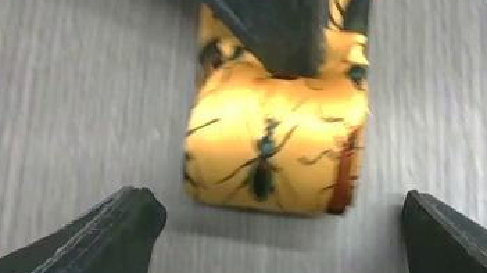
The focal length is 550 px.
| gap fingertips the yellow fabric near 272,143 (centimeters) | 2 |
